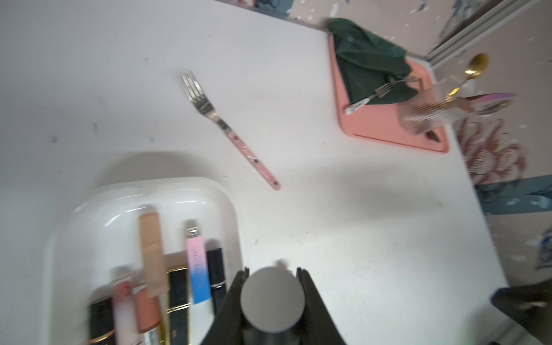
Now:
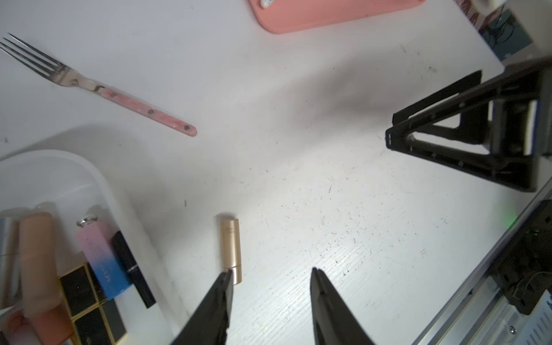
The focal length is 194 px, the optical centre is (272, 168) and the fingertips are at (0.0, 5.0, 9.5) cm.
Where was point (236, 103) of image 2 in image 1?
[310, 176]
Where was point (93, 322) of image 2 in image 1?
[180, 319]
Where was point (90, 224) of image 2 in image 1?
[198, 236]
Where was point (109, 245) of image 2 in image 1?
[206, 258]
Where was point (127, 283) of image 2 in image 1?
[209, 295]
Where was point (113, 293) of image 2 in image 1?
[197, 300]
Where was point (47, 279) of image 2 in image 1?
[161, 270]
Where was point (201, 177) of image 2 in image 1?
[272, 225]
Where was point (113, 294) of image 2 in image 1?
[197, 301]
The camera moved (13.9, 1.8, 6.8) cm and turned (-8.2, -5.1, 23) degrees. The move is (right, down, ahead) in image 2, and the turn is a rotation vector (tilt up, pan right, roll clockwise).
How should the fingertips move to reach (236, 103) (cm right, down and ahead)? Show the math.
In image 1: (310, 176)
Lens distortion: small
Corrected for the turn = (310, 176) rotated by (8.2, 5.1, -23) degrees = (323, 129)
Disparity in x = 323 - 236 = 87 px
Pixels from centre = 323 - 272 = 51 px
Depth = (focal length × move right - pixels from centre × move ahead) / disparity = (194 × 13.9 - 51 × 6.8) / 87 = (2696.6 - 346.8) / 87 = 2349.8 / 87 = 27.0 cm
Right of the camera ≈ -5.0 cm
Down from the camera ≈ -8.5 cm
From the fingertips = (right, down, depth) - fingertips = (-5.0, -8.5, 27.0) - (0.0, 5.0, 9.5) = (-5.0, -13.5, 17.5) cm
Between the fingers? no
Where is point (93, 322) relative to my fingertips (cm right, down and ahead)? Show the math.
In image 1: (180, 319)
Lens distortion: small
Corrected for the turn = (180, 319) rotated by (8.2, 5.1, -23) degrees = (260, 294)
Disparity in x = 260 - 93 = 167 px
Pixels from centre = 260 - 272 = -12 px
Depth = (focal length × move right - pixels from centre × move ahead) / disparity = (194 × 13.9 - (-12) × 6.8) / 167 = (2696.6 - (-81.6)) / 167 = 2778.2 / 167 = 16.6 cm
Right of the camera ≈ -15.3 cm
Down from the camera ≈ 12.4 cm
From the fingertips = (right, down, depth) - fingertips = (-15.3, 12.4, 16.6) - (0.0, 5.0, 9.5) = (-15.3, 7.4, 7.1) cm
Between the fingers? no
